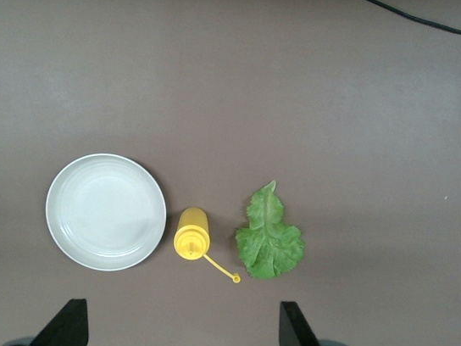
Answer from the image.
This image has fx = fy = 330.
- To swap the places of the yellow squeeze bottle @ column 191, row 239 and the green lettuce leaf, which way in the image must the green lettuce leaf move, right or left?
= left
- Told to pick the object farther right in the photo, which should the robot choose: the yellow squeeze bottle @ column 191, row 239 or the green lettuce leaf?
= the green lettuce leaf
